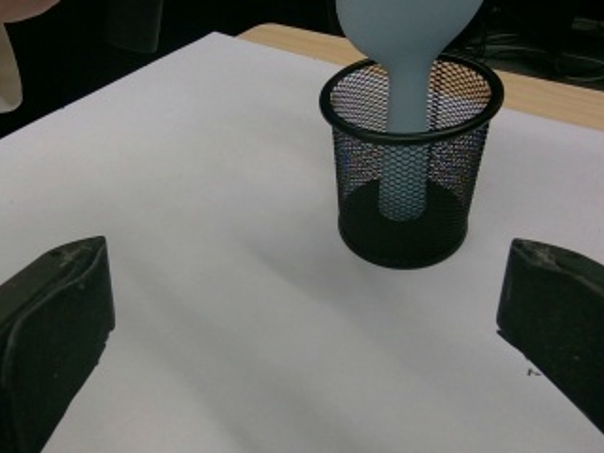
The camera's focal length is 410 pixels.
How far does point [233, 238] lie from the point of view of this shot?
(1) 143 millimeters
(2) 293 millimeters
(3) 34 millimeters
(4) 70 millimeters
2
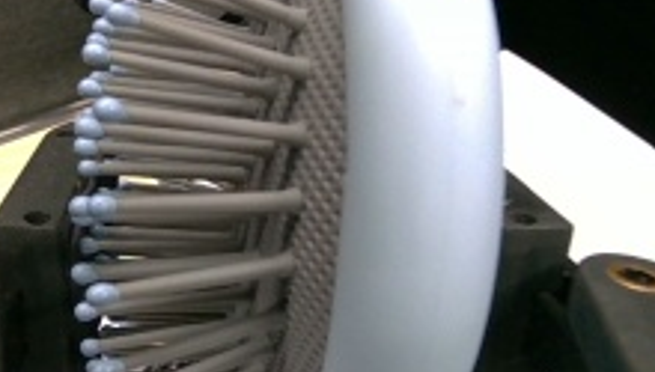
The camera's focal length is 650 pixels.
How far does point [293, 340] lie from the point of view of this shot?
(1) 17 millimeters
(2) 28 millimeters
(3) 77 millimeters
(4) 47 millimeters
3
